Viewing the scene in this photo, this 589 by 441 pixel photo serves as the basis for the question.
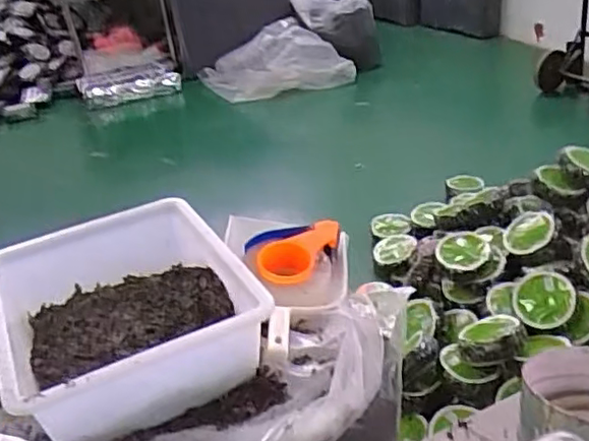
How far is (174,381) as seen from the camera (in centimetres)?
68.2

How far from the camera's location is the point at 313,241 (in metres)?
0.942

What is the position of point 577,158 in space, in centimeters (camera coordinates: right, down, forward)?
(89.9, -19.9, 200.4)

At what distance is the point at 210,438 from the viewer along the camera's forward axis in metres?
0.690

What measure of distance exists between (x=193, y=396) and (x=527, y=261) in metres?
1.467

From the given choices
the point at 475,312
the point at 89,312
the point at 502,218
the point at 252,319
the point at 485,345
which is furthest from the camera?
the point at 502,218

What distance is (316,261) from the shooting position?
93.4 cm

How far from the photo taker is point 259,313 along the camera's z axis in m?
0.703

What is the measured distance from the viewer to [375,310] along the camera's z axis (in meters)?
0.855

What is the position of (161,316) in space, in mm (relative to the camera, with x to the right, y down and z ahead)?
(-168, 121, 814)

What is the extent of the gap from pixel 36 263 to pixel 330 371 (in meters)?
0.474

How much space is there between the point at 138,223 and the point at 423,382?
3.398ft

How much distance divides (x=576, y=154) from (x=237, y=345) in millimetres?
1654

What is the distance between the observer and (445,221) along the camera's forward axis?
2354 mm

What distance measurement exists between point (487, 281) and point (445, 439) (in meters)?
1.116

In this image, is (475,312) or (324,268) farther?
(475,312)

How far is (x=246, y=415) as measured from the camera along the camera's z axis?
0.712 metres

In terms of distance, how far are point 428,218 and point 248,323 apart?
6.262ft

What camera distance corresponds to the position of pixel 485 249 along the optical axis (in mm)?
1899

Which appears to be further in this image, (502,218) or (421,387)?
(502,218)

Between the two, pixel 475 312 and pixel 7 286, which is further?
pixel 475 312

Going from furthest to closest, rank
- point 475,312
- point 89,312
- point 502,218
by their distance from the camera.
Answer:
point 502,218 → point 475,312 → point 89,312

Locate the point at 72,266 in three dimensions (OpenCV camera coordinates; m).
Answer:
(-0.324, 0.068, 0.950)
